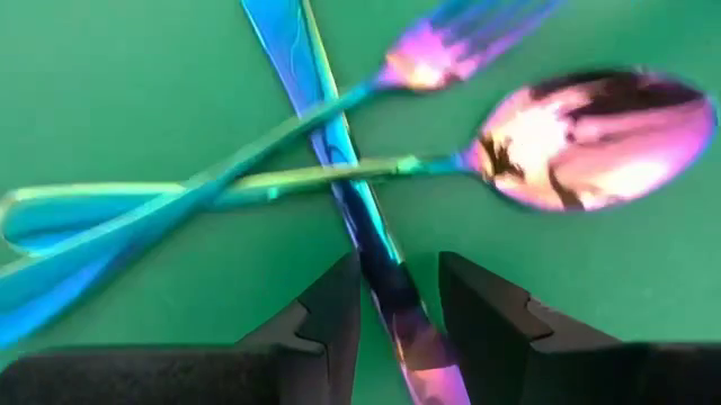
In Hebrew reading order, which of the spoon at (596, 124) or the knife at (388, 270) would be read last?
(1) the knife
(2) the spoon
Answer: (1) the knife
After the wrist spins the camera half a turn around its viewing axis, where would the knife at (388, 270) be relative to the spoon at (596, 124): right or left?
(1) right
(2) left
Answer: (1) right
